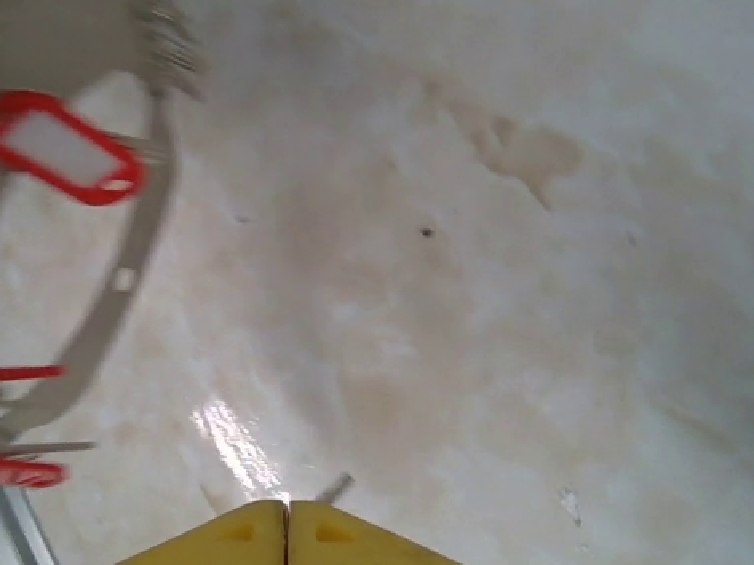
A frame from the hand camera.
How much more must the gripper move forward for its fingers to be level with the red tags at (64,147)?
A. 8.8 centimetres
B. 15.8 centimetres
A
